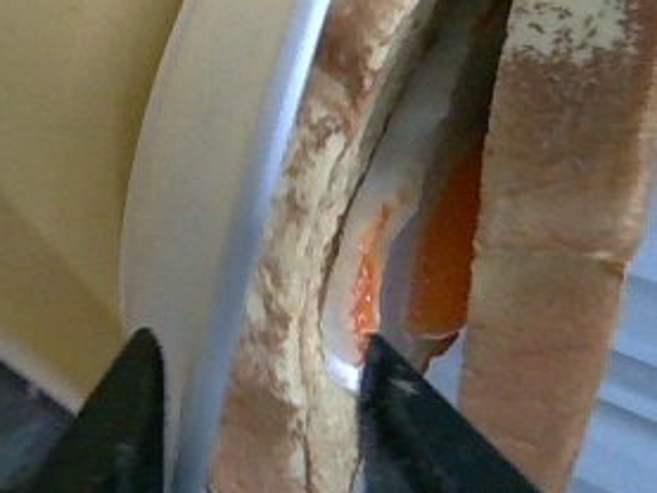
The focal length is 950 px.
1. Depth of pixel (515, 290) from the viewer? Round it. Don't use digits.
Eleven centimetres
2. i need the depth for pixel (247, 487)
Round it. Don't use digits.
Twelve centimetres
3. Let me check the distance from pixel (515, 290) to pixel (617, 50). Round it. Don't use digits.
Three centimetres
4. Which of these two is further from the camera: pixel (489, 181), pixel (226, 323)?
Pixel (489, 181)
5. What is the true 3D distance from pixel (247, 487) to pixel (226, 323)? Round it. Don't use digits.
Four centimetres
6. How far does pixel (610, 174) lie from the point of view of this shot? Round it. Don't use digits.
Ten centimetres
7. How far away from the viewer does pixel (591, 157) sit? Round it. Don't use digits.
Ten centimetres
